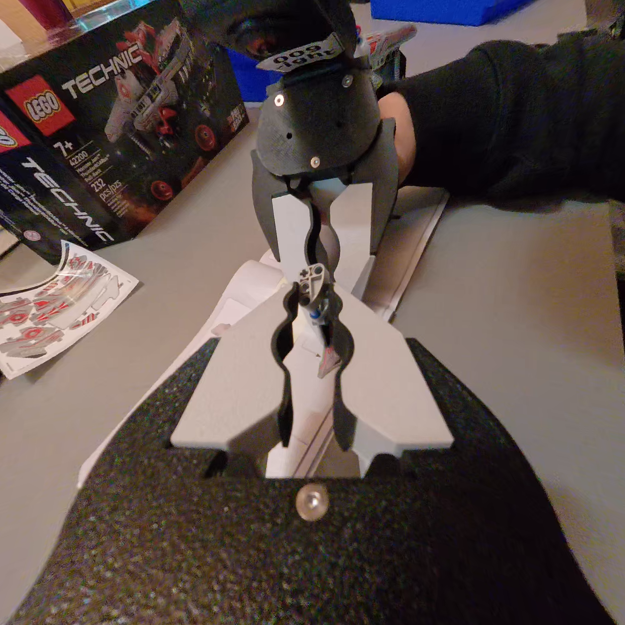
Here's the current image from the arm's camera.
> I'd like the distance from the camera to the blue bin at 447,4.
50.4 centimetres
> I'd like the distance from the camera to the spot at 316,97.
15.5 centimetres
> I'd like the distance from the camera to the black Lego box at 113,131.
26.1 centimetres
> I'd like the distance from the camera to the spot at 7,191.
23.9 centimetres
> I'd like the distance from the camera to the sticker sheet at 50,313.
25.6 centimetres
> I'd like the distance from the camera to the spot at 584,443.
13.9 centimetres
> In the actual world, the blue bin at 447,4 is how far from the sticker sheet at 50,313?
78.9 centimetres
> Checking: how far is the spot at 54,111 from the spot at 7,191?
8.2 centimetres
